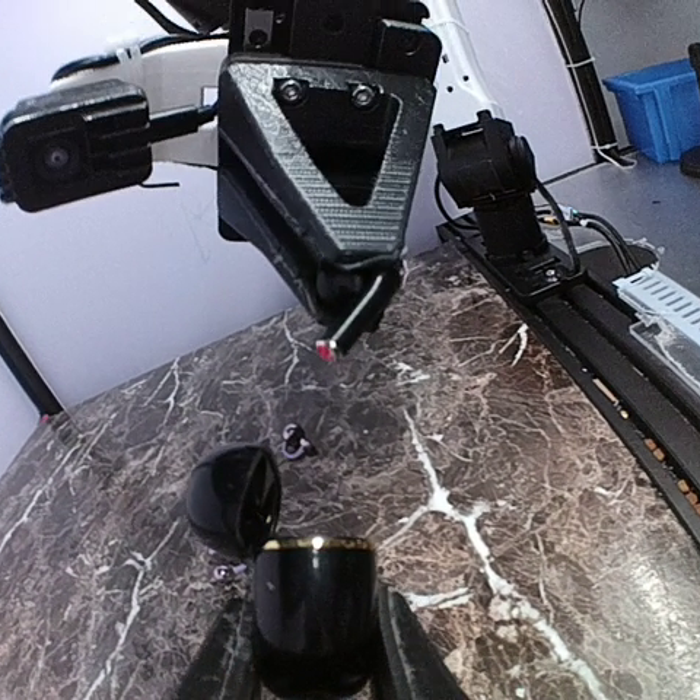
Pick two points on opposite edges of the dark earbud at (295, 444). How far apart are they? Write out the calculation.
Real span ≈ 3.0 cm
Edge pixels: (286, 426), (303, 459)
Span in the image = √((303 − 286)² + (459 − 426)²) = 37 px
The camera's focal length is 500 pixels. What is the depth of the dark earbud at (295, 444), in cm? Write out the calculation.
Distance from the camera = focal length × real span ÷ span in the image = 500 × 3.0 ÷ 37 = 40.5 cm
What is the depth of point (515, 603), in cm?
19.8
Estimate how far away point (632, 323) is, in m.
0.316
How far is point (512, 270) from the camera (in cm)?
45.0
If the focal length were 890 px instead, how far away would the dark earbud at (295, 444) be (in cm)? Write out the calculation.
Distance from the camera = focal length × real span ÷ span in the image = 890 × 3.0 ÷ 37 = 72.2 cm
